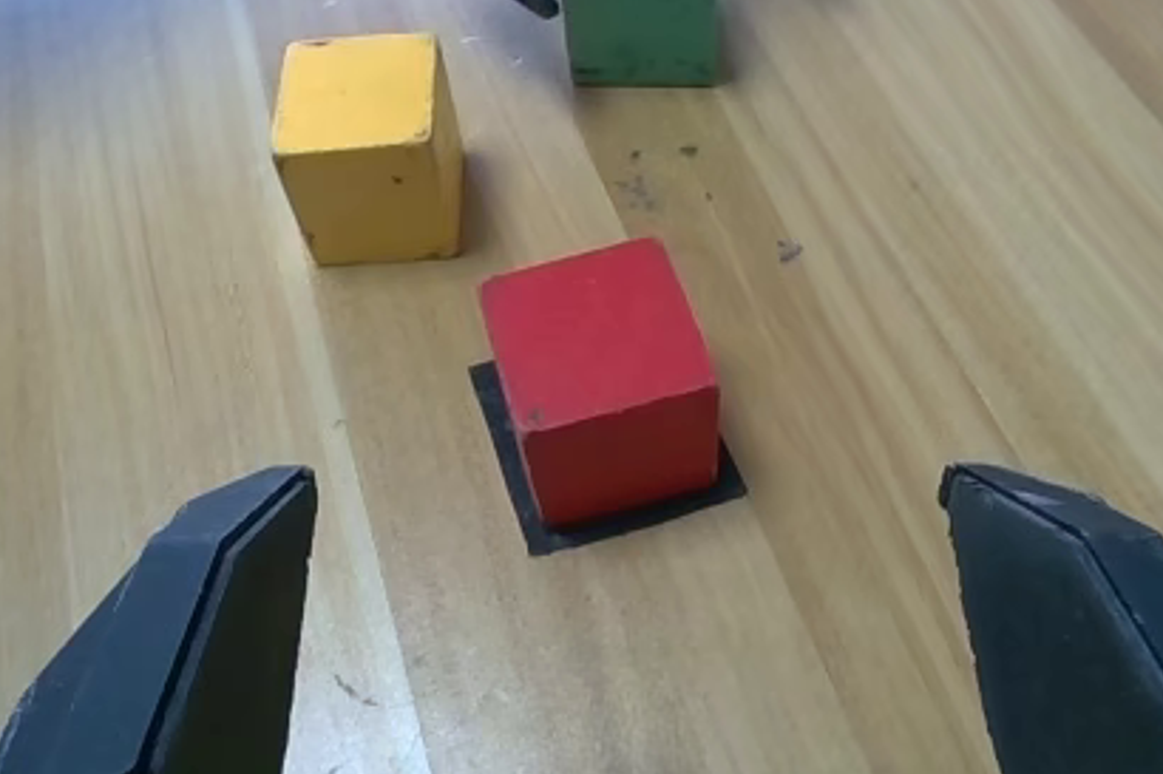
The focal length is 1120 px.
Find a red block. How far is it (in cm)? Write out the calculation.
Position in the image: (602, 378)
Endpoints: (575, 257), (642, 506)
Apparent span = √((642 − 575)² + (506 − 257)²) = 258 px
Physical span ≈ 5.6 cm
Depth = focal length × physical span ÷ apparent span = 1120 × 5.6 ÷ 258 = 24.3 cm
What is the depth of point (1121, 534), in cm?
9.7
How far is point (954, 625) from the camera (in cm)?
22.5
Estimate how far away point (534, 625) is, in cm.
23.7
